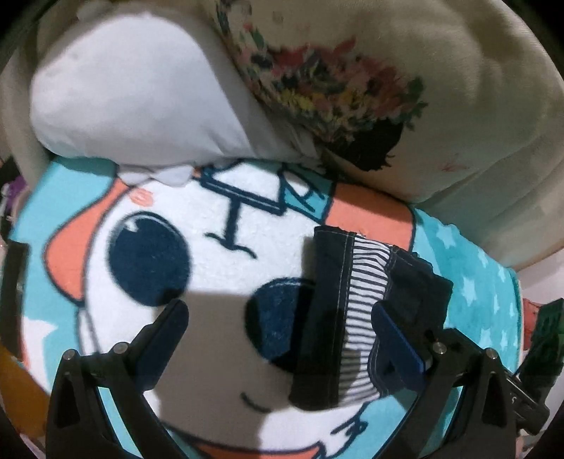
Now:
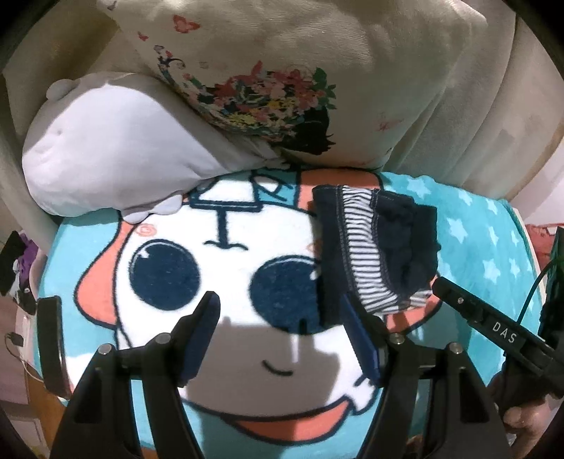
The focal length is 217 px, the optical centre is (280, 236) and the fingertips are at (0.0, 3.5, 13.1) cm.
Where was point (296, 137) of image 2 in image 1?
[352, 144]
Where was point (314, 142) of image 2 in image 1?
[369, 157]
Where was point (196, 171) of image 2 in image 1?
[220, 145]
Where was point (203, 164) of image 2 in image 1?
[230, 139]
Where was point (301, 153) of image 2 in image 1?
[346, 162]
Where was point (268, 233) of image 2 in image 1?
[285, 245]
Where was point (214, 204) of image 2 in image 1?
[229, 190]
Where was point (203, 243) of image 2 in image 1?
[204, 235]
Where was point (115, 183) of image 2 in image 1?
[121, 132]
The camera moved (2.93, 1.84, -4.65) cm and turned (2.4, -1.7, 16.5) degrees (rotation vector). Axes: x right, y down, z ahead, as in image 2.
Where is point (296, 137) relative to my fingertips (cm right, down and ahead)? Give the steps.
In image 1: (352, 144)
Lens distortion: too large to triangulate
Depth by eye ≈ 23.6 cm
Right of the camera ≈ 1.9 cm
Down from the camera ≈ -11.6 cm
Offset = (right, down, depth) - fingertips = (1.9, -11.6, 23.6) - (0.0, 3.5, 13.1) = (1.9, -15.1, 10.5) cm
Is that point where the fingertips would close? no
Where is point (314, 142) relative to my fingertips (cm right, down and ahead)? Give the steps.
In image 1: (369, 157)
Lens distortion: too large to triangulate
Depth by eye ≈ 24.5 cm
Right of the camera ≈ 4.2 cm
Down from the camera ≈ -11.4 cm
Offset = (right, down, depth) - fingertips = (4.2, -11.4, 24.5) - (0.0, 3.5, 13.1) = (4.2, -14.9, 11.4) cm
Is that point where the fingertips would close? no
